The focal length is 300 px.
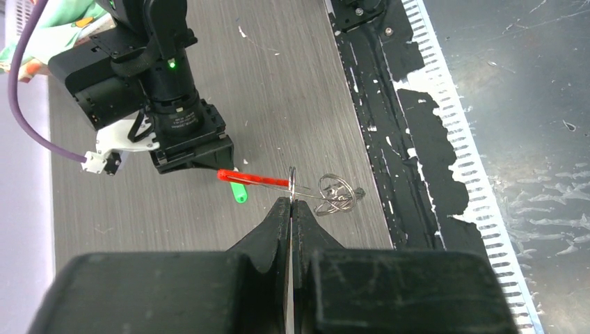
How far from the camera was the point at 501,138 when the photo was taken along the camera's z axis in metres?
0.355

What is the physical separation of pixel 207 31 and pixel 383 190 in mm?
432

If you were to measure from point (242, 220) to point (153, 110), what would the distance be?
0.224 meters

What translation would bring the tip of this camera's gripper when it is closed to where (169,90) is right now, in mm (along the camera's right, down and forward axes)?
(-128, -100, 161)

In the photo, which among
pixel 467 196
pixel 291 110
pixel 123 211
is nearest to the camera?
pixel 467 196

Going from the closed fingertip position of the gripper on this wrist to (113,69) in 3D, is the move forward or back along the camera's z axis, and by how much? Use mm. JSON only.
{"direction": "forward", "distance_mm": 120}

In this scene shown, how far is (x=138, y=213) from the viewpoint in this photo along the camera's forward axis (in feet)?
1.877

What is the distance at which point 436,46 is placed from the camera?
0.397m

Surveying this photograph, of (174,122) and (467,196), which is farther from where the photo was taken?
(467,196)

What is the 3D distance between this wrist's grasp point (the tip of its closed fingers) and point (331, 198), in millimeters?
285

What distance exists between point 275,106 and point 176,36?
224mm

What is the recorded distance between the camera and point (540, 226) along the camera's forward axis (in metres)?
0.330

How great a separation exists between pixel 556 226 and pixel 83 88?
0.497m

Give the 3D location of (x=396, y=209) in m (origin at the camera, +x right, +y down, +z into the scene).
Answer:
(0.133, 0.054, 0.394)

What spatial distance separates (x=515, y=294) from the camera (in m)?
0.332

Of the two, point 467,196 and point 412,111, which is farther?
point 412,111

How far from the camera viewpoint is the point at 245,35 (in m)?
0.525

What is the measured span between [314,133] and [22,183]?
0.682 m

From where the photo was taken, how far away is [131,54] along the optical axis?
0.266 metres

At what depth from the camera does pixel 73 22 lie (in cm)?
57.1

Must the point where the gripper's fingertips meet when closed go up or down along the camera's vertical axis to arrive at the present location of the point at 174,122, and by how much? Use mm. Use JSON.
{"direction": "up", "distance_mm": 70}

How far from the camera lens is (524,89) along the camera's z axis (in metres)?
0.352

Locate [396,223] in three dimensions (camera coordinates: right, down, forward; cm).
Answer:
(13.3, 7.1, 39.1)

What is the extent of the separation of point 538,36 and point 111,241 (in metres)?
0.756

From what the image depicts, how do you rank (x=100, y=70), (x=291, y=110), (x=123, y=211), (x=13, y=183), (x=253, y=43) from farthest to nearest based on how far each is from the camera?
(x=13, y=183), (x=123, y=211), (x=253, y=43), (x=291, y=110), (x=100, y=70)

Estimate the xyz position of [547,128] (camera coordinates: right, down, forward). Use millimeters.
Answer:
(288, -46, 338)

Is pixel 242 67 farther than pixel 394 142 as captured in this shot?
Yes
